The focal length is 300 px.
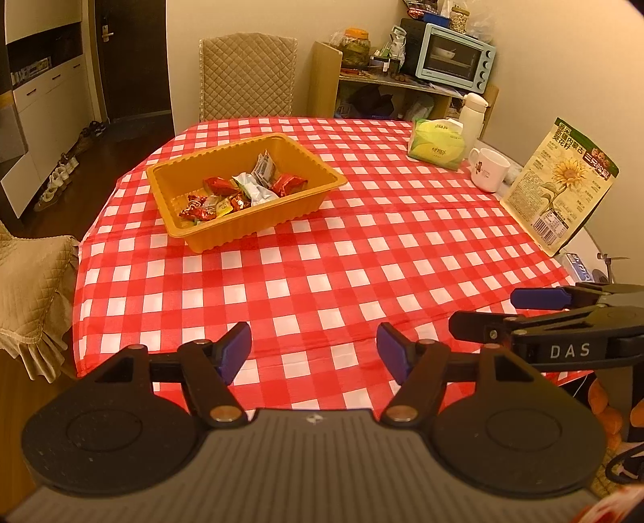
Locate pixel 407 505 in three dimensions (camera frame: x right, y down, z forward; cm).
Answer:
(1.5, 4.1, 3.4)

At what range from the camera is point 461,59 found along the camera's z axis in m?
1.162

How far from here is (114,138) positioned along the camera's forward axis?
222.5 centimetres

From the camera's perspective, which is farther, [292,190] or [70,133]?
[70,133]

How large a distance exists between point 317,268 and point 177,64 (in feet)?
4.580

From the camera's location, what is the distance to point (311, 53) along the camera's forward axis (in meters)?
1.275

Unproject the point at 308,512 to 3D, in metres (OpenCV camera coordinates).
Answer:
(-0.001, 0.041, 0.034)

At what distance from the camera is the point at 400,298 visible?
396 mm

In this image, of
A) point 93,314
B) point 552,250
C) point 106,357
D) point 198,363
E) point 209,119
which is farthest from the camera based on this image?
point 209,119

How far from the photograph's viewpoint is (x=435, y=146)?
0.647m

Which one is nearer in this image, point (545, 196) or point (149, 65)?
point (545, 196)

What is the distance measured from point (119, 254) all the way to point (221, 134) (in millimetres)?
419

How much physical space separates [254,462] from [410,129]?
37.59 inches

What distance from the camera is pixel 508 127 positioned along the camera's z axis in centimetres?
120.3

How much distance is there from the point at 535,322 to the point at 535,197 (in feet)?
1.865

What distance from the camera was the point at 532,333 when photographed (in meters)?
0.109

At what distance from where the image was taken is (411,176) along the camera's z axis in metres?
0.630

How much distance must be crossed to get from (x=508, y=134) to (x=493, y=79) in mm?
334

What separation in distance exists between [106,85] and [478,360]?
3.562m

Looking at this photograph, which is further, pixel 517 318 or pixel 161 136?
pixel 161 136

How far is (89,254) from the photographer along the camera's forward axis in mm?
380

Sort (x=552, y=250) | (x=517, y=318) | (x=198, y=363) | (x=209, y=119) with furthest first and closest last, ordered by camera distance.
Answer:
(x=209, y=119)
(x=552, y=250)
(x=517, y=318)
(x=198, y=363)

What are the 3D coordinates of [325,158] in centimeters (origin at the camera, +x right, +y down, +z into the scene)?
(2.3, -21.1, 63.6)
